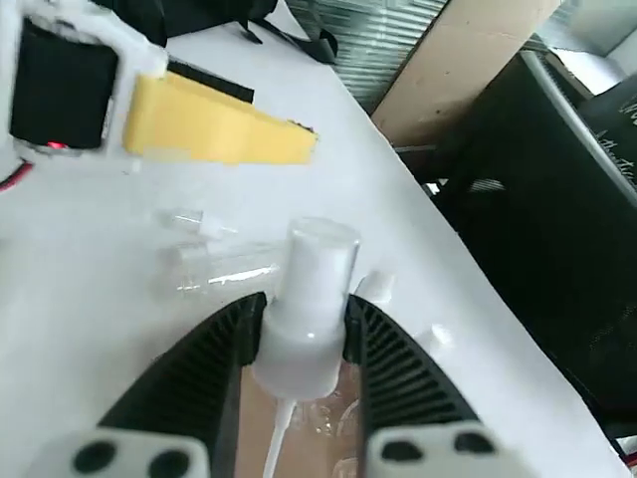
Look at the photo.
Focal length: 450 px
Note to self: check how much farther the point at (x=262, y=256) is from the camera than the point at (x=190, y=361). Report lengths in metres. 0.318 metres
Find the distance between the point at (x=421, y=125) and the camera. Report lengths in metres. 1.476 metres
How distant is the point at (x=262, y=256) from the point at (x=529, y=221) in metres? 0.365 metres
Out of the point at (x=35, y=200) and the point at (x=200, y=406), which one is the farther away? the point at (x=35, y=200)
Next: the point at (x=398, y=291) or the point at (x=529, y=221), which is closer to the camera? the point at (x=398, y=291)
